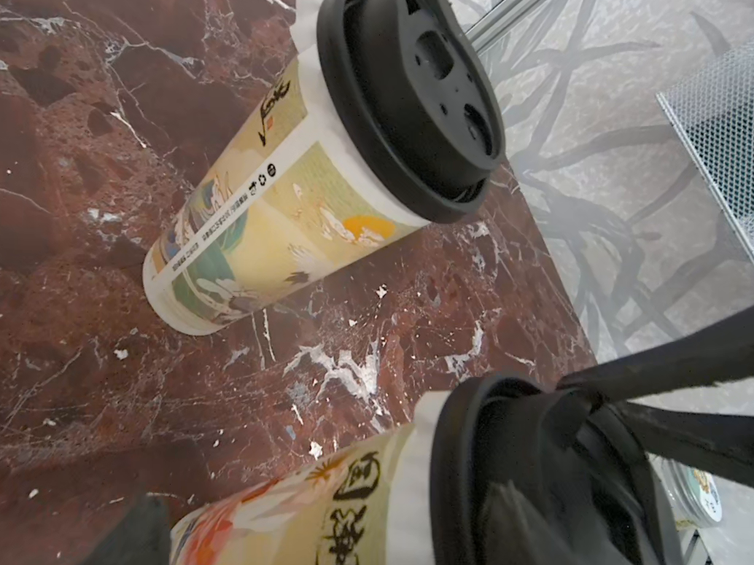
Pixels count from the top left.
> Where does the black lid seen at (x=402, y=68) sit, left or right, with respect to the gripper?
right
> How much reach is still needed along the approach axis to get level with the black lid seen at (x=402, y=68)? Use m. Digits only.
0.087
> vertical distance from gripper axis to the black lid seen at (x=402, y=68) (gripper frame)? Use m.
up: 0.065
